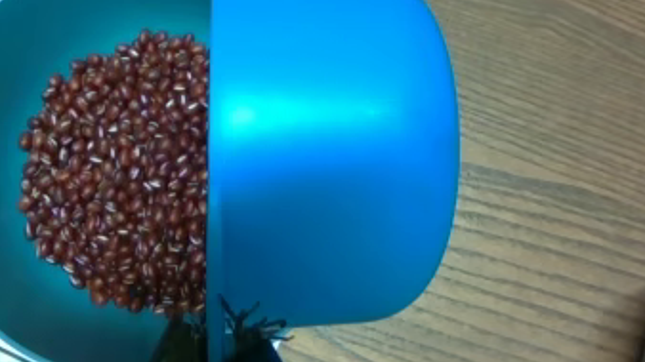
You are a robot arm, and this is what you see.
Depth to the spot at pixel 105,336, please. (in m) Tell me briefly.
0.244 m, roughly.
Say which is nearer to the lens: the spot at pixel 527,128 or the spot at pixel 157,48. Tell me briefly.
The spot at pixel 157,48.
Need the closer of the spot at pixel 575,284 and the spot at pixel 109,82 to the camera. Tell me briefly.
It looks like the spot at pixel 109,82 is nearer.
